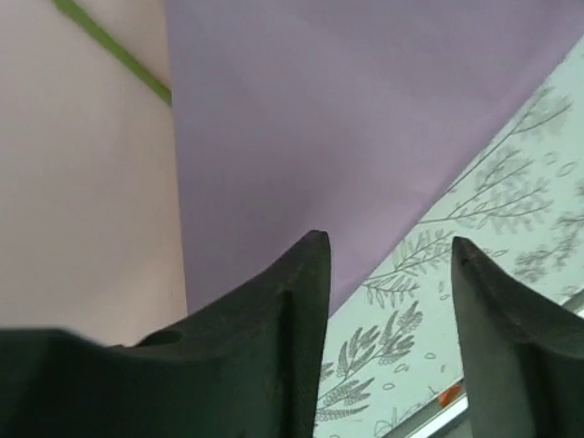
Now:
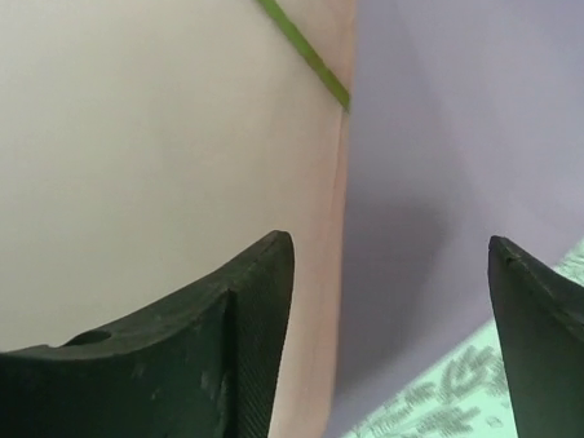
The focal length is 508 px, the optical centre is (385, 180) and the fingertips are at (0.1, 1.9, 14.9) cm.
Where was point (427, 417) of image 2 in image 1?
[331, 393]
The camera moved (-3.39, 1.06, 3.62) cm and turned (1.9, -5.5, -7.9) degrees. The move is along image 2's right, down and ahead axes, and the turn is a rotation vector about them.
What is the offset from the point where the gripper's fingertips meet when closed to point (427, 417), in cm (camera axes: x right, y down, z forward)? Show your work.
Match in image 1: (331, 393)
Lens distortion: small
Corrected for the turn = (331, 393) rotated by (-1.9, 5.5, 7.9) degrees = (349, 405)
Shift in x = 349 - 427 = -78 px
Pixels from centre = 349 - 385 = -36 px
Depth = (focal length * move right - pixels from centre * move ahead) / shift = (508 * (-3.39) - (-36) * 3.62) / (-78) = (-1722.12 - (-130.32)) / (-78) = -1591.8 / (-78) = 20.4 cm
Right of the camera = (x - centre x) * depth / focal length = (427 - 385) * 20.4 / 508 = 1.7 cm
Down from the camera = (y - centre y) * depth / focal length = (417 - 180) * 20.4 / 508 = 9.5 cm
Offset = (right, down, depth) - fingertips = (1.7, 9.5, 20.4) - (0.1, 1.9, 14.9) = (1.6, 7.6, 5.5) cm
Would closing now pinch that exact spot? no
